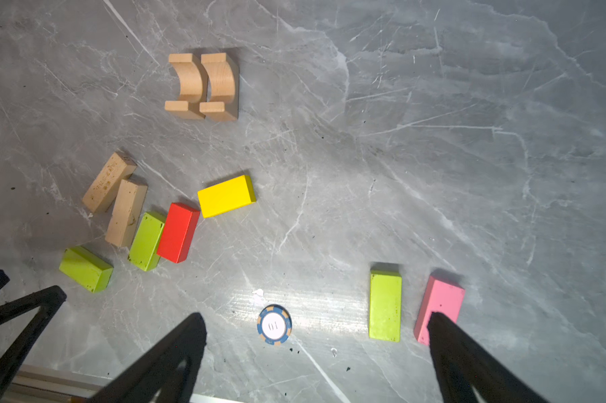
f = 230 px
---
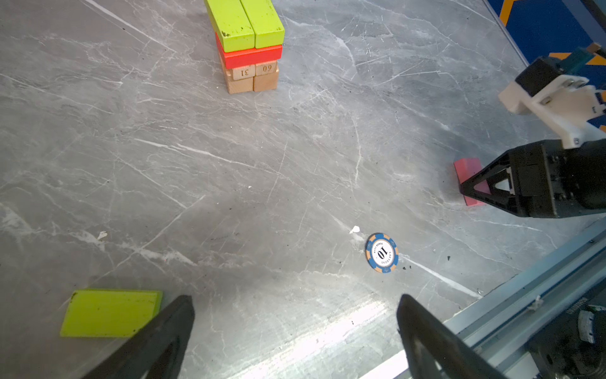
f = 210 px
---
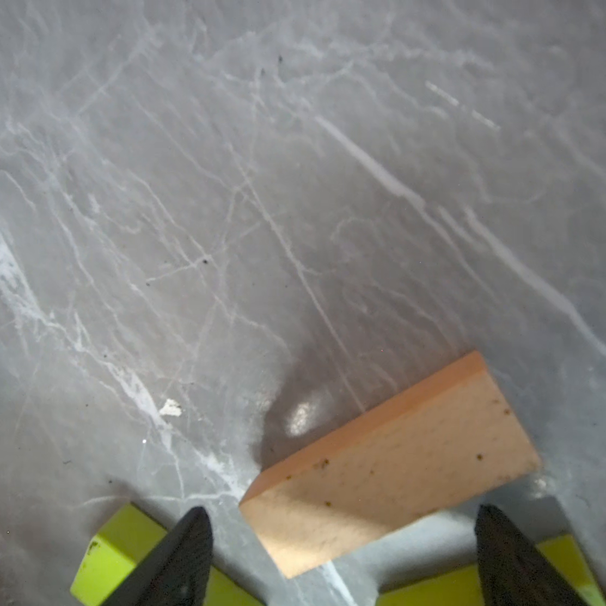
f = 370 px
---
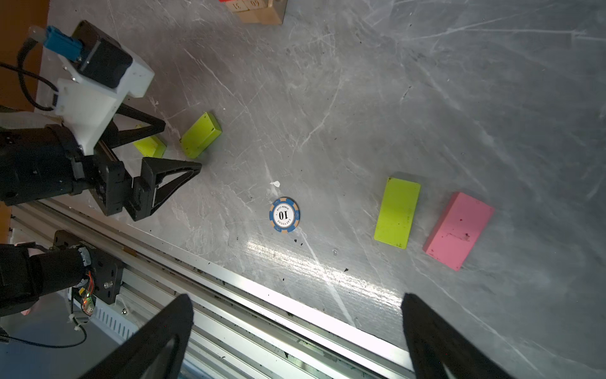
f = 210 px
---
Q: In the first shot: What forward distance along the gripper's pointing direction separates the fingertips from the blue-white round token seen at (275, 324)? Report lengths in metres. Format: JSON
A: {"answer_m": 0.105}
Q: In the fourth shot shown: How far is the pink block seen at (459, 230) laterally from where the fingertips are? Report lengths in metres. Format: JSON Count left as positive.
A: {"left_m": -0.146}
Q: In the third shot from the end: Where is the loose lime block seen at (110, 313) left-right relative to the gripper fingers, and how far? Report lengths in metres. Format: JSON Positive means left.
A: {"left_m": 0.144}
